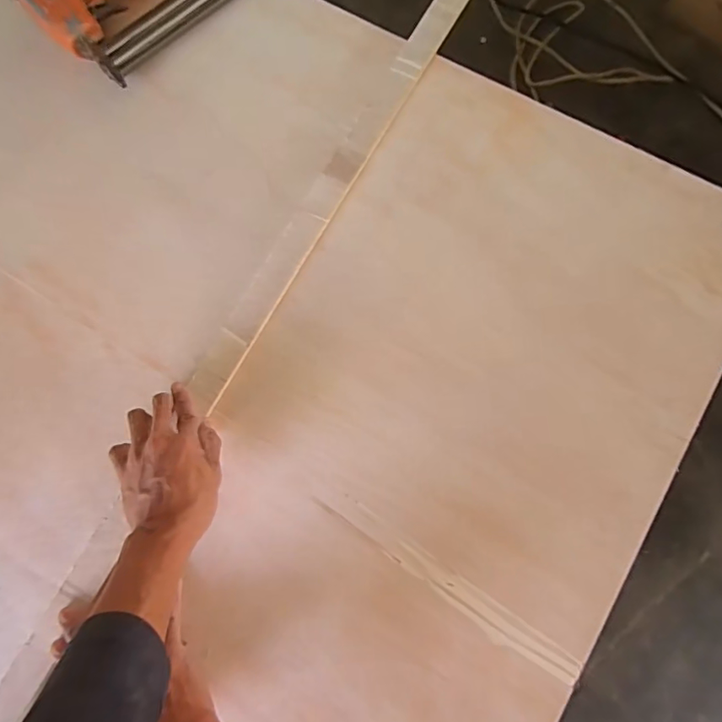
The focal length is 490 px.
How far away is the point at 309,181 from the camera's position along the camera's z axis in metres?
0.54

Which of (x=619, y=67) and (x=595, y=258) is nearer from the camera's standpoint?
(x=595, y=258)

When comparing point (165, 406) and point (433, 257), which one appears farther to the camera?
point (433, 257)

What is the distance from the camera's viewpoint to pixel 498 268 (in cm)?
52.7

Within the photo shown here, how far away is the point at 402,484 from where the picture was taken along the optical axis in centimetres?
49.9

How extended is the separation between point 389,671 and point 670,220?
54.3cm

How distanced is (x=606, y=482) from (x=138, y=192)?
1.920ft

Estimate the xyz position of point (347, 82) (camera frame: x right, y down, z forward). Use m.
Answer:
(-0.017, -0.321, 0.557)

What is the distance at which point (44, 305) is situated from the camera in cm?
52.3

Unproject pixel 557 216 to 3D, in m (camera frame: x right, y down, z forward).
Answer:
(0.212, -0.158, 0.539)

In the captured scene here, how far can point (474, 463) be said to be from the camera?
503 mm

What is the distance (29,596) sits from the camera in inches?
18.74

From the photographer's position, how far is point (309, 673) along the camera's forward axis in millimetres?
466

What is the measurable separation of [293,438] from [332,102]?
382 millimetres

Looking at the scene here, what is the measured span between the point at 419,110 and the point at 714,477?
2.834 ft

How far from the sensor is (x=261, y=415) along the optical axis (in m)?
0.50

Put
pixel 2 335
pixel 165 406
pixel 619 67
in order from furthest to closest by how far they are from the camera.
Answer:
pixel 619 67 > pixel 2 335 > pixel 165 406

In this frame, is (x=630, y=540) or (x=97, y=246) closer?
(x=630, y=540)

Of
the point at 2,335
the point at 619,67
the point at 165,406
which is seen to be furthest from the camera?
the point at 619,67

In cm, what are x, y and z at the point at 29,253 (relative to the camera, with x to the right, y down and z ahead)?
(-37.3, -12.1, 52.9)

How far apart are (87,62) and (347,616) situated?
0.66m

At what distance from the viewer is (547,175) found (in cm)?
54.9

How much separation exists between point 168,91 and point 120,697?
58.2 centimetres
